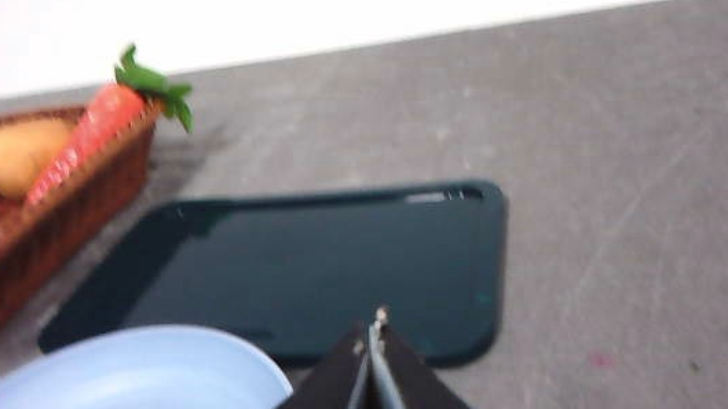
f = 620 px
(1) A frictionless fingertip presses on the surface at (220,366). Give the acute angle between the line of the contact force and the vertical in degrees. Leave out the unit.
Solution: 64
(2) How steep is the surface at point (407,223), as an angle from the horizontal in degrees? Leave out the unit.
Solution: 1
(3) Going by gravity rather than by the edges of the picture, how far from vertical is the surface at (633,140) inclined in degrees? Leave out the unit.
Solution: 90
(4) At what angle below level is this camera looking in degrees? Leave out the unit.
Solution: 30
